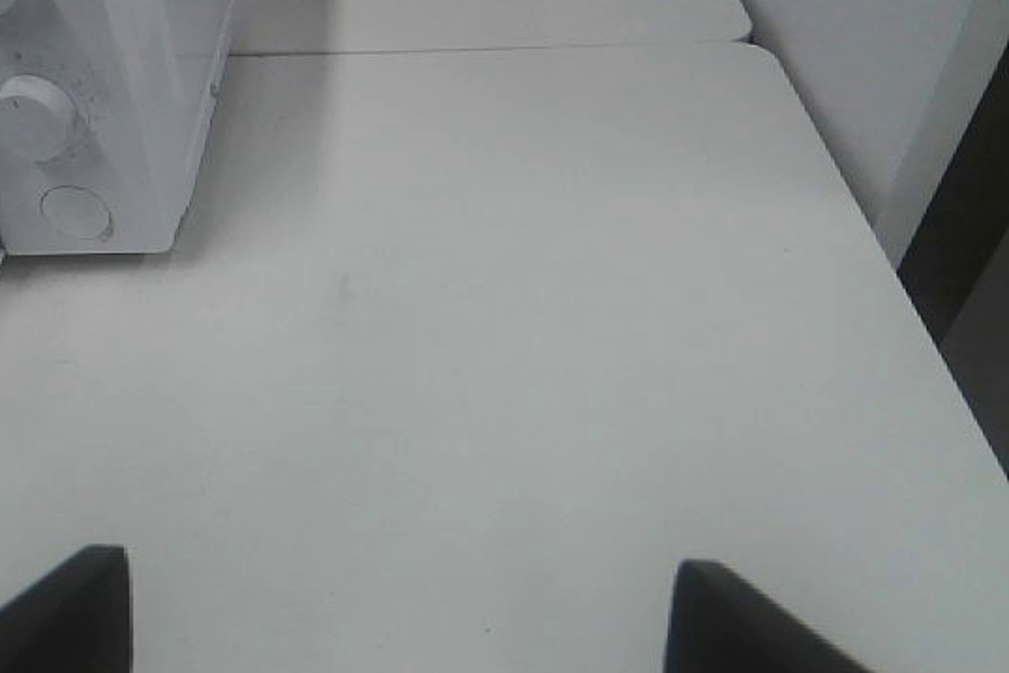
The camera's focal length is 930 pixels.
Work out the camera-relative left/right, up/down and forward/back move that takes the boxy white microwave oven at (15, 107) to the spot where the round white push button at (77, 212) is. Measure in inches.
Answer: right 0.2, down 1.5, forward 2.5
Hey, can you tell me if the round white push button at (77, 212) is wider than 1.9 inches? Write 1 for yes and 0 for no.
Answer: 0
